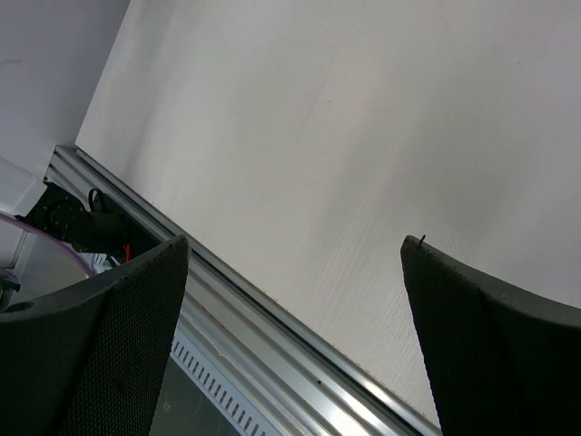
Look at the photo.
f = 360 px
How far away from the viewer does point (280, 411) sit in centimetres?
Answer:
approx. 39.3 centimeters
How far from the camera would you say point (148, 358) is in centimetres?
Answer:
approx. 11.2 centimeters
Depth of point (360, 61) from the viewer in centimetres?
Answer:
approx. 39.9 centimeters
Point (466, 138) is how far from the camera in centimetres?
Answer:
approx. 33.2 centimeters
